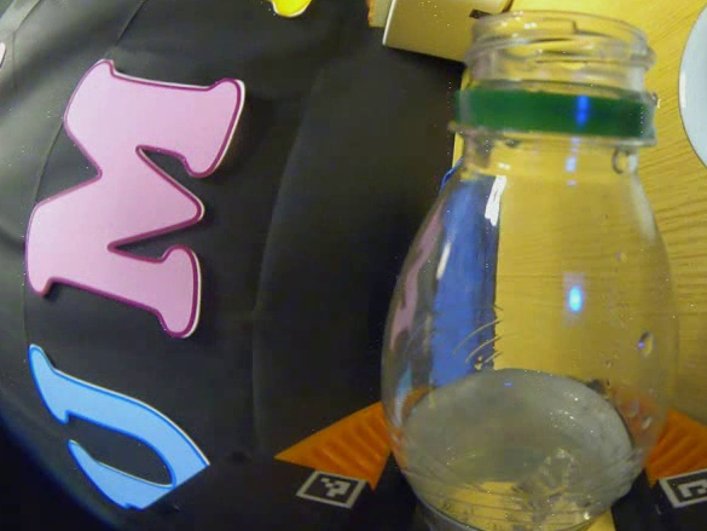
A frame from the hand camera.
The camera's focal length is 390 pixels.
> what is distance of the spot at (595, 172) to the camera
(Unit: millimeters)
57mm
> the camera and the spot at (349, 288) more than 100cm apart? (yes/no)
no
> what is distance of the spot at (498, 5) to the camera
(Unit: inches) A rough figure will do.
15in
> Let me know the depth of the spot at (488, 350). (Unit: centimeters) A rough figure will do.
7cm
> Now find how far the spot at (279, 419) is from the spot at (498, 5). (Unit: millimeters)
689mm
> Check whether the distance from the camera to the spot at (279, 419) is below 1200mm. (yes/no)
yes
